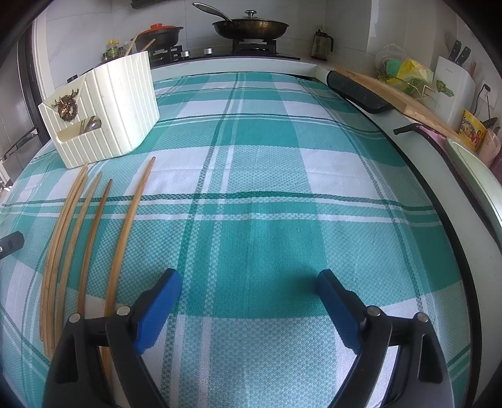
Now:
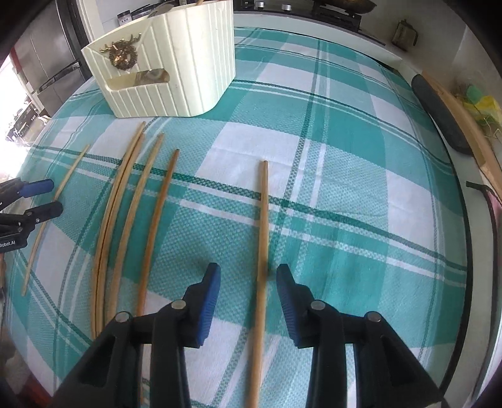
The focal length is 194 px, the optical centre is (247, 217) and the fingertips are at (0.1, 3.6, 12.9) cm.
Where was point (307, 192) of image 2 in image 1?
[217, 183]
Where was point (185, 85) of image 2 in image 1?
[114, 127]
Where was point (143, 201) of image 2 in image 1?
[84, 223]
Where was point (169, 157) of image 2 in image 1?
[105, 186]
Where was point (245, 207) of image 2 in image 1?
[162, 207]
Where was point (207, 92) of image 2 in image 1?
[132, 131]
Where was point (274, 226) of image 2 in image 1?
[187, 215]
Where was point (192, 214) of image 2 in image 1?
[120, 222]
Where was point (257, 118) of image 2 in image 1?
[174, 143]
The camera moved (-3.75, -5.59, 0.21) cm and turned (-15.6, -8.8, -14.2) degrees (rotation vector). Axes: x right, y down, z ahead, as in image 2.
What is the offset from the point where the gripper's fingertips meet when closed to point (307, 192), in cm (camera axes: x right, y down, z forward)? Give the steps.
In image 1: (217, 183)
Lens distortion: small
Without the rotation = (217, 183) rotated by (15.6, 8.8, 14.2) degrees = (262, 122)
Parallax in y = 122 − 192 = -70 px
Pixels from centre = 122 − 217 = -95 px
Depth = (focal length × move down − pixels from centre × move ahead) ÷ parallax = (194 × (-5.59) − (-95) × 0.21) ÷ (-70) = (-1084.46 − (-19.95)) ÷ (-70) = -1064.51 ÷ (-70) = 15.2 cm
Right of the camera ≈ 4.9 cm
Down from the camera ≈ -2.0 cm
Offset = (right, down, depth) − fingertips = (4.9, -2.0, 15.2) − (0.1, 3.6, 12.9) = (4.8, -5.6, 2.3) cm
Between the fingers? no
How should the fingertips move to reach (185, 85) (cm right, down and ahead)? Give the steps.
In image 1: (114, 127)
Lens distortion: too large to triangulate
Depth by eye ≈ 14.7 cm
Right of the camera ≈ -5.9 cm
Down from the camera ≈ -12.6 cm
Offset = (right, down, depth) − fingertips = (-5.9, -12.6, 14.7) − (0.1, 3.6, 12.9) = (-6.0, -16.2, 1.8) cm
Between the fingers? no
